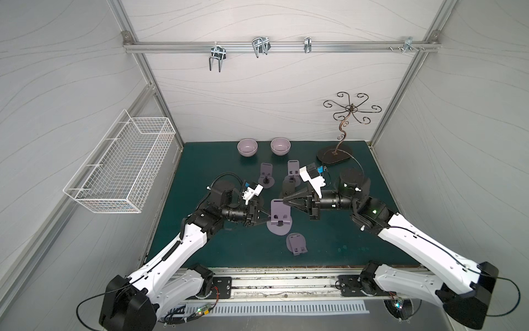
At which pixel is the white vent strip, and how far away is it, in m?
(278, 307), 0.716 m
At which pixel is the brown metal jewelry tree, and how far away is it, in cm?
(328, 155), 116.9 cm
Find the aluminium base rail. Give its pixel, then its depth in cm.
(251, 285), 76.6 cm
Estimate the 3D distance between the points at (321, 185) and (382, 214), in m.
0.163
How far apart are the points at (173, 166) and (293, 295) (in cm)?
92.3
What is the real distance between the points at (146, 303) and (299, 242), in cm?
59.4
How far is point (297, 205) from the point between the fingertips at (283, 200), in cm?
4.5
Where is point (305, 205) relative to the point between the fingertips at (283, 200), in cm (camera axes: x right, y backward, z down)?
6.3, 1.7, 1.1
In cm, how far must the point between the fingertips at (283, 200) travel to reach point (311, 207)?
8.2
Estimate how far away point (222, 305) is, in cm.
71.8
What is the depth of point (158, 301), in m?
0.469
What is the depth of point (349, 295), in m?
0.745
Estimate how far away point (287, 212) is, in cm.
60.8
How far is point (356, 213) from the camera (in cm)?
51.5
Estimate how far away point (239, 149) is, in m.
1.135
